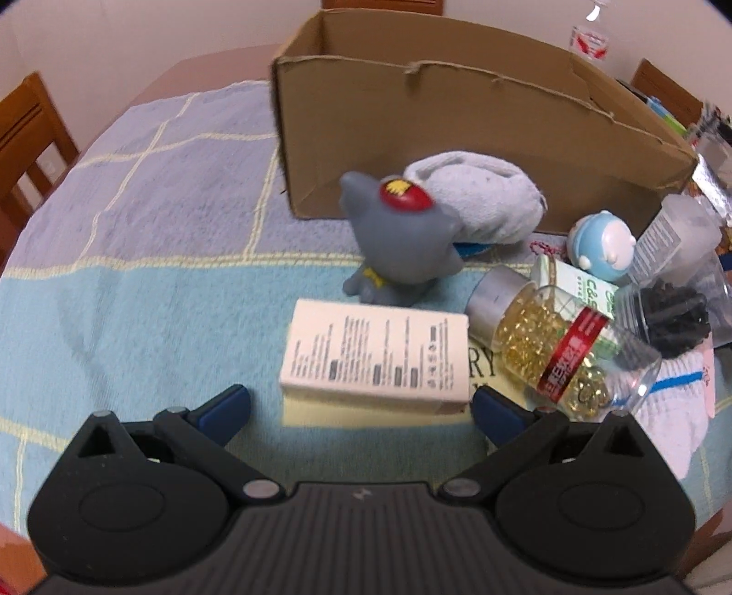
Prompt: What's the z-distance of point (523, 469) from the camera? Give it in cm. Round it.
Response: Roughly 7 cm

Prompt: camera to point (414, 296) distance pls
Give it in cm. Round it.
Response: Roughly 17 cm

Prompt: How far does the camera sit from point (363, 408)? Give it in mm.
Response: Roughly 150 mm

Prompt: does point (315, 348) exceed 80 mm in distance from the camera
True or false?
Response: True

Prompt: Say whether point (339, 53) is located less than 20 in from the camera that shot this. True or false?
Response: True

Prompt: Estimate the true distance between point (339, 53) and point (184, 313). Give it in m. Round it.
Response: Roughly 0.30 m

